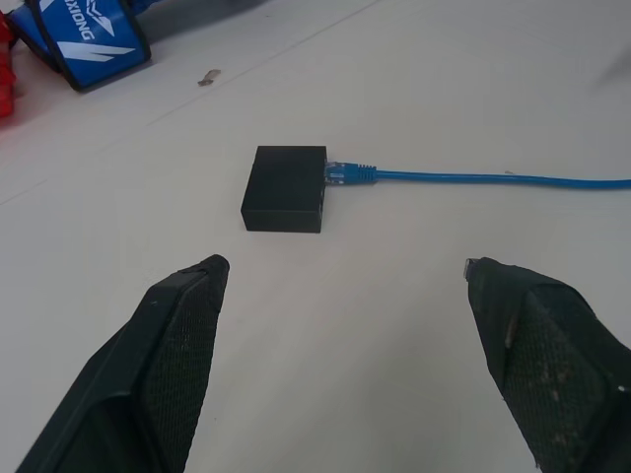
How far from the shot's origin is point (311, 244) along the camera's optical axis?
224 mm

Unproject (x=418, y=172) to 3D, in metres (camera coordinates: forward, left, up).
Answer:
(0.243, -0.065, 0.041)

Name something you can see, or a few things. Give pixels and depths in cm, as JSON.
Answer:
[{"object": "small black box", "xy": [285, 187], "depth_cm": 22.5}]

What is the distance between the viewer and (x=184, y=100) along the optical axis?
1.077 ft

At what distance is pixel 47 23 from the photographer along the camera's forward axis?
0.301 metres

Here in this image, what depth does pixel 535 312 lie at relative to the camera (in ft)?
0.230

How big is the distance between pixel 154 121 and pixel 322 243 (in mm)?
191

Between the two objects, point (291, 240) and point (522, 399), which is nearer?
point (522, 399)

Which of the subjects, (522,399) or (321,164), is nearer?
(522,399)

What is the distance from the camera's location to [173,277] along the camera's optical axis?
3.33 inches

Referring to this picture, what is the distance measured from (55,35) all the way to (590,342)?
1.293ft

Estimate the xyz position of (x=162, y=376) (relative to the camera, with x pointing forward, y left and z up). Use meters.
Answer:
(0.063, 0.025, -0.023)

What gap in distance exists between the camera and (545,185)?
238mm

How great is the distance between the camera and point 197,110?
0.317 m

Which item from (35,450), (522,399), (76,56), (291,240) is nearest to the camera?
(35,450)

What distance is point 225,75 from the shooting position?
0.342 metres

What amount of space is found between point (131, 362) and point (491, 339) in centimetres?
7.3

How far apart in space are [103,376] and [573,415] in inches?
2.90
